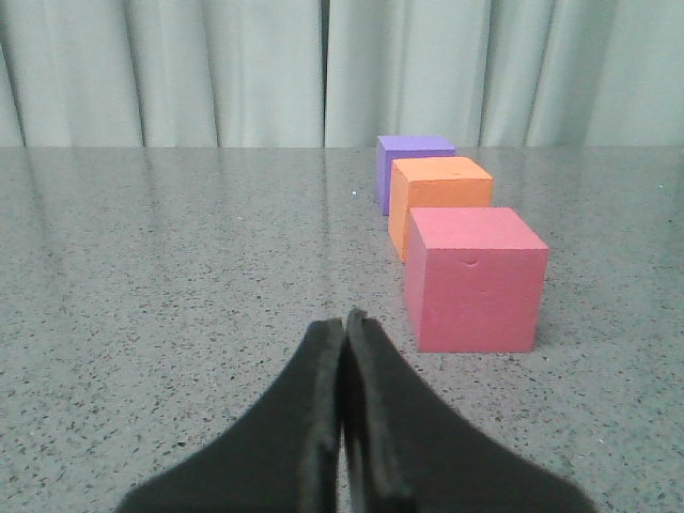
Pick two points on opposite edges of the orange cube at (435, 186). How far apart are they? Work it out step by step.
Physical span ≈ 7.5 cm
Opposite edges: (389, 217), (474, 162)
Span in pixels = sqrt((474 - 389)^2 + (217 - 162)^2) = 101 px
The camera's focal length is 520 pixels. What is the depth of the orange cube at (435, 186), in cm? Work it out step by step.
Distance = focal length * physical span / span in pixels = 520 * 7.5 / 101 = 38.6 cm
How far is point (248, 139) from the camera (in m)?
0.708
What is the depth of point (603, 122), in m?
0.727
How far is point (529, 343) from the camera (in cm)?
27.2
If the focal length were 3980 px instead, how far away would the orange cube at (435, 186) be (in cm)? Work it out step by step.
Distance = focal length * physical span / span in pixels = 3980 * 7.5 / 101 = 295.5 cm
